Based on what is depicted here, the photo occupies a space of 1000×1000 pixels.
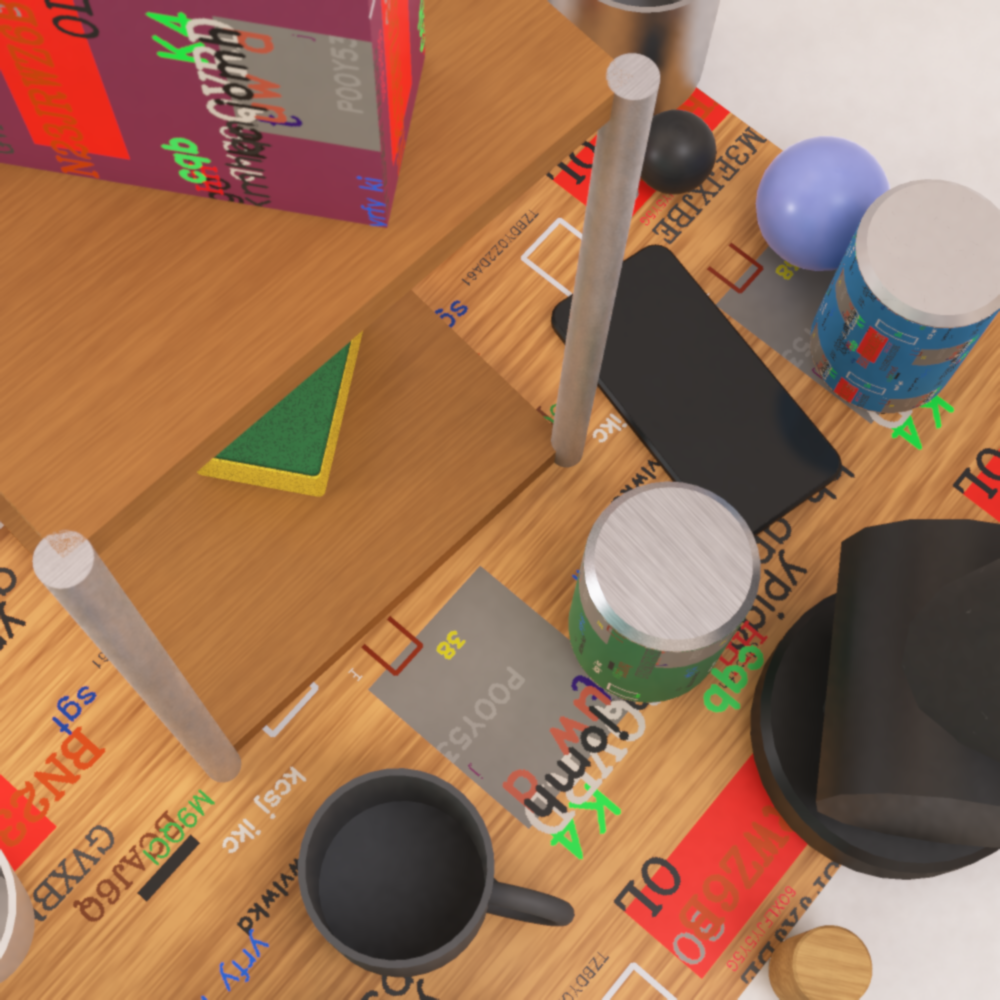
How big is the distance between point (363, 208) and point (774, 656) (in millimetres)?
357

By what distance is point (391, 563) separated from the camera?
78.1cm

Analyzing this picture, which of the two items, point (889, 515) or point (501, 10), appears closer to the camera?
point (501, 10)

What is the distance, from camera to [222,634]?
76.8 centimetres

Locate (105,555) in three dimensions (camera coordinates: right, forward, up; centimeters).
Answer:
(-18.6, 77.9, -2.6)

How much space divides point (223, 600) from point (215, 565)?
1.8cm

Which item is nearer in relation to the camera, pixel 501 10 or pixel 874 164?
pixel 501 10

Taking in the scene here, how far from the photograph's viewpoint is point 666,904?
0.749 m

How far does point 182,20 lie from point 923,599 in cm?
37.7

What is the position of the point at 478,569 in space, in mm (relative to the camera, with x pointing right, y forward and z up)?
(-10, 798, -34)

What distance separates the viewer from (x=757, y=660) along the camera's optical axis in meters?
0.786

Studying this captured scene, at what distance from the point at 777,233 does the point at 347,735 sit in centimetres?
32.2

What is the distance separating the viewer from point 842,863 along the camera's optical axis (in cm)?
74.8

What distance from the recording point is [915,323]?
28.73 inches

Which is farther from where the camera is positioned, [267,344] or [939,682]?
[939,682]

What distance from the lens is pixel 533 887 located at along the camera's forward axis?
0.750 m

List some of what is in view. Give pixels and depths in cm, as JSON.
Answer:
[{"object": "ball", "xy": [817, 199], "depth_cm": 79.7}]

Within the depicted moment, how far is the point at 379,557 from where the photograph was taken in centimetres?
78.2
